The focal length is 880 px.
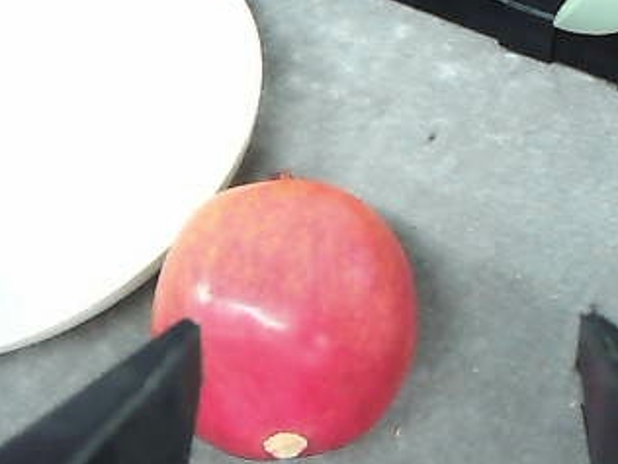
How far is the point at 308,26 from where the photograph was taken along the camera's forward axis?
1.242 feet

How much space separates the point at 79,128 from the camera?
375 millimetres

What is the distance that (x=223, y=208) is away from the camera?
25.8cm

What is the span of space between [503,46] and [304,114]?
86mm

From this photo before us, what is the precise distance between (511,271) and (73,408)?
221 millimetres

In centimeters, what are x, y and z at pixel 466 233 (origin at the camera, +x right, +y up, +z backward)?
(5.6, -0.1, -31.3)

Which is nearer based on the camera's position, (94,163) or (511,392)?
(511,392)

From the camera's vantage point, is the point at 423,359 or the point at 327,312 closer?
the point at 327,312

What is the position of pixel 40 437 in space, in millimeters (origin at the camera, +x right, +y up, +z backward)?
(-27, -21, -96)

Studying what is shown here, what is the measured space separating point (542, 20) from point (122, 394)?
0.27 m

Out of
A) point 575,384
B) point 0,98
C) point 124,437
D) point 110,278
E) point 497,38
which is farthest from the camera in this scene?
point 0,98

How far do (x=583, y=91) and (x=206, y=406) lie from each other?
186mm

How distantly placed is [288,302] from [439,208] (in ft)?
0.34

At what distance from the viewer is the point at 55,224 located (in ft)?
1.16

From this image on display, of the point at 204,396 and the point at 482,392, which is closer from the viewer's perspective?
the point at 204,396

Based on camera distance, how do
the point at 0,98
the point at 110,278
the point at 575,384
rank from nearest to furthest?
the point at 575,384, the point at 110,278, the point at 0,98

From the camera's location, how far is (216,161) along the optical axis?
34.0 cm

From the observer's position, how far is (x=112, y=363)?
0.32m

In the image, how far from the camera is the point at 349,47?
1.207 ft

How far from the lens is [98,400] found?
10.4 cm

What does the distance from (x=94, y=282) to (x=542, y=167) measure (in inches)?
6.55

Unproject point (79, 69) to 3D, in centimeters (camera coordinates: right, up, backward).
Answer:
(-10.0, 7.1, -39.3)

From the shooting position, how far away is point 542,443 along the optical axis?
0.27 meters
